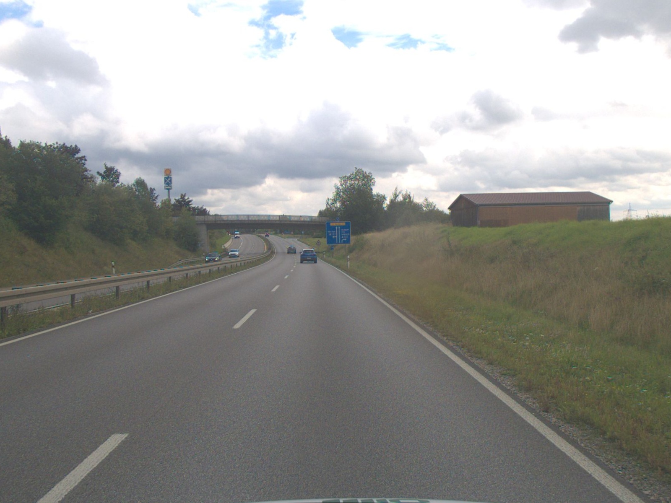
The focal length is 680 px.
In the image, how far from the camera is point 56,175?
196 feet

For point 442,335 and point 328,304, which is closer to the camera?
point 442,335

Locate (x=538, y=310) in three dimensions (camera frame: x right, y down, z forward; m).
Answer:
(5.32, 1.47, 17.76)

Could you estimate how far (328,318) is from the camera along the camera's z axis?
15.2 meters

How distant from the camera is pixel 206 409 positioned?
21.1 ft

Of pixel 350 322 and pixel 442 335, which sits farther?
pixel 350 322

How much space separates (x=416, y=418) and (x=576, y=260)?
15622 mm

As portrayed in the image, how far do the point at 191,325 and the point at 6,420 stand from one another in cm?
766

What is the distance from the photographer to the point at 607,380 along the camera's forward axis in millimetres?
8272

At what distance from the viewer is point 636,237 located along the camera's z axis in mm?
18338

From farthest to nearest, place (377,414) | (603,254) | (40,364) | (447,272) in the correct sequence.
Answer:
(447,272), (603,254), (40,364), (377,414)

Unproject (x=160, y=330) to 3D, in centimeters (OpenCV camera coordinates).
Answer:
(-336, 145, 1304)

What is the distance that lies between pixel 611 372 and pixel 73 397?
23.2ft

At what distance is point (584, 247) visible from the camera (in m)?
21.3

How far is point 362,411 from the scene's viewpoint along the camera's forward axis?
6.49m

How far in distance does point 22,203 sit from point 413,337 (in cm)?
5413

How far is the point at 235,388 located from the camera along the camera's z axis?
7.60m

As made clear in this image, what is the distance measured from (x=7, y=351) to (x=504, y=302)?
13820 mm

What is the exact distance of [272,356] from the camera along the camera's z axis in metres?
9.81

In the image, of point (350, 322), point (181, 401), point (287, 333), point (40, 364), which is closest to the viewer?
point (181, 401)

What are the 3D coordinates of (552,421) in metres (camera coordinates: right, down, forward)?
(2.00, 1.49, 6.24)

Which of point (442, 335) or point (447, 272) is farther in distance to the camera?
point (447, 272)

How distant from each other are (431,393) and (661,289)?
30.1 ft
